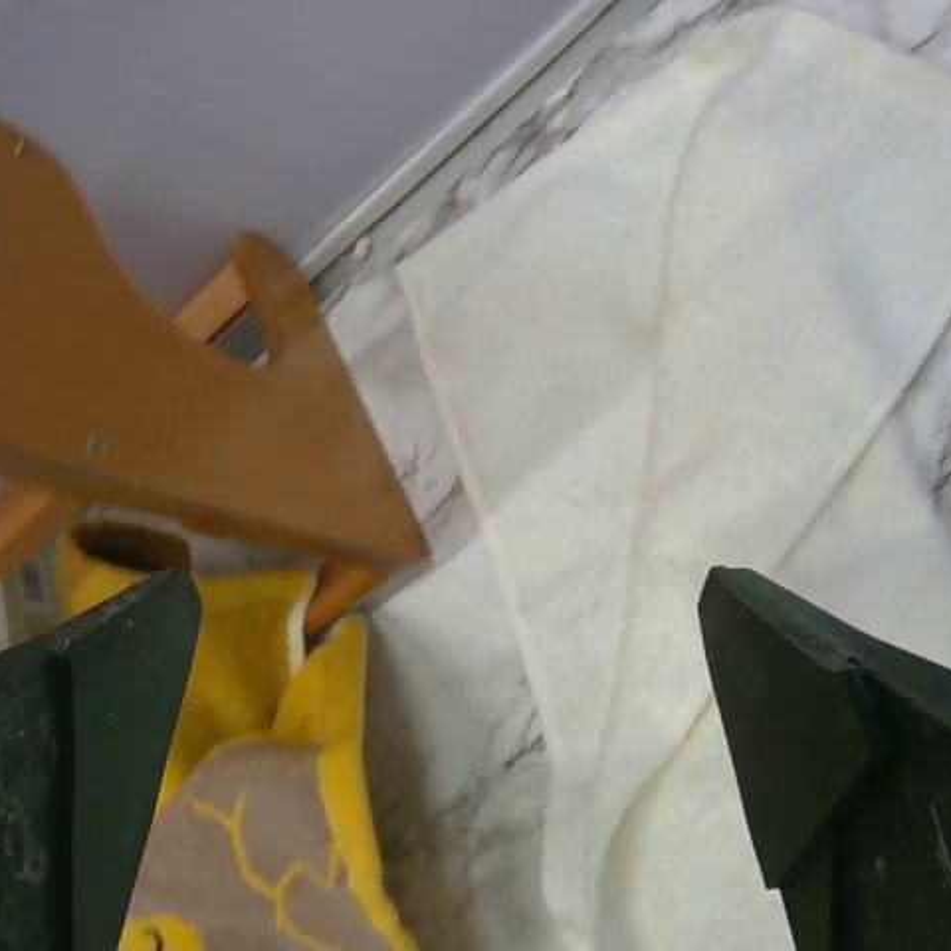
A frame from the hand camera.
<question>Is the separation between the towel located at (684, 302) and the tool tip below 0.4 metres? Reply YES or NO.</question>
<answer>YES</answer>
